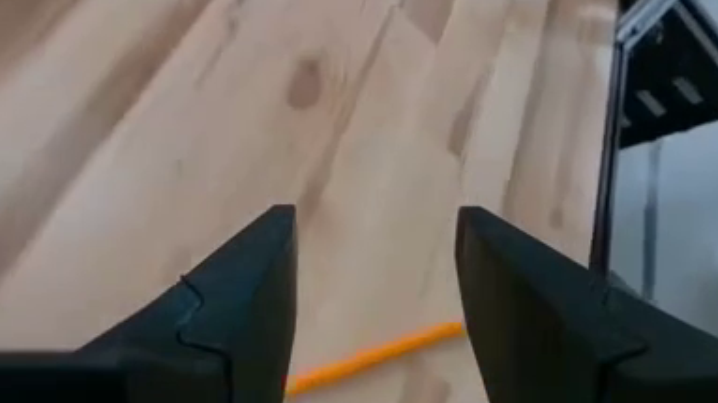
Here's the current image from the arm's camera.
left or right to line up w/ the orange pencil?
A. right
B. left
B.
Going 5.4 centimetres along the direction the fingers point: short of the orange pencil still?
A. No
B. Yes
B.
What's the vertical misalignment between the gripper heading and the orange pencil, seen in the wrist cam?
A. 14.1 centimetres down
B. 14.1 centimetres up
A.
